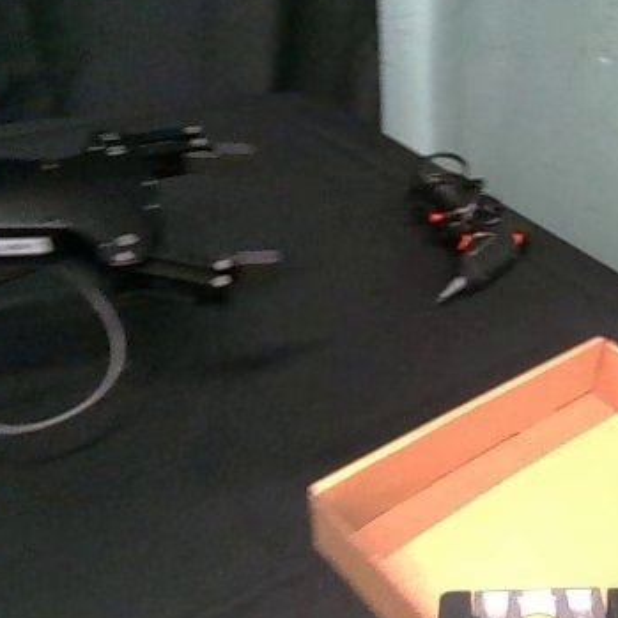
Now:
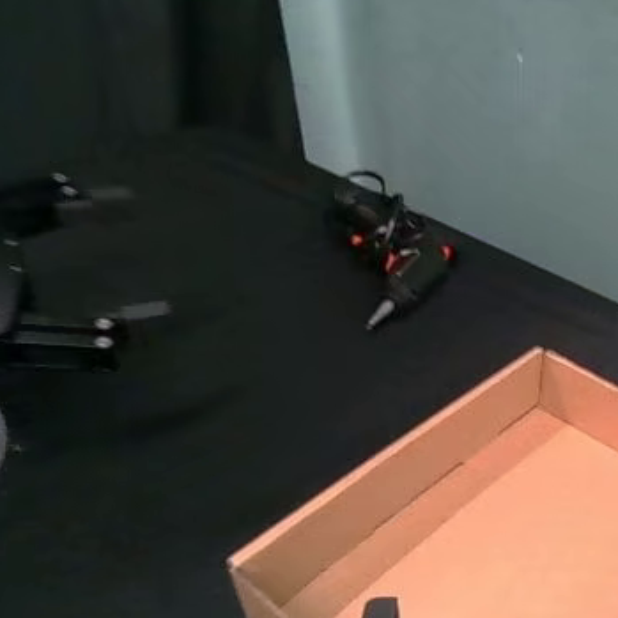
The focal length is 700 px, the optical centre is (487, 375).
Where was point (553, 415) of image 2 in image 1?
[605, 401]
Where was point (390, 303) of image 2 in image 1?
[462, 280]
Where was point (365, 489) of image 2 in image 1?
[434, 443]
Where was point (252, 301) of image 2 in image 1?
[334, 263]
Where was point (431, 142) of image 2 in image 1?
[505, 132]
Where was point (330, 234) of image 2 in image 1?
[409, 209]
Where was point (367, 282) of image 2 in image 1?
[440, 258]
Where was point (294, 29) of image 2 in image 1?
[388, 8]
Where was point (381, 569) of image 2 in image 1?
[439, 516]
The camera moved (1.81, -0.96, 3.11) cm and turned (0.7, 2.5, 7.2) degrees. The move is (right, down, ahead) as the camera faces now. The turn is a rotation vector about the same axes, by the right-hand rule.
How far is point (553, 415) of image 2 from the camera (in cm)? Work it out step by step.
Match in image 1: (605, 401)
Lens distortion: small
Without the rotation = (605, 401) rotated by (-0.7, -2.5, -7.2) degrees = (577, 396)
Shift in x = 577 - 553 = 24 px
Pixels from centre = 577 - 487 = 90 px
Depth = (focal length * move right - pixels from centre * move ahead) / shift = (700 * 1.81 - 90 * 3.11) / 24 = (1267 - 279.9) / 24 = 987.1 / 24 = 41.1 cm
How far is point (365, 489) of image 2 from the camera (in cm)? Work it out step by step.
Match in image 1: (434, 443)
Lens distortion: small
Without the rotation = (434, 443) rotated by (-0.7, -2.5, -7.2) degrees = (413, 460)
Shift in x = 413 - 365 = 48 px
Pixels from centre = 413 - 487 = -74 px
Depth = (focal length * move right - pixels from centre * move ahead) / shift = (700 * 1.81 - (-74) * 3.11) / 48 = (1267 - (-230.14)) / 48 = 1497.14 / 48 = 31.2 cm
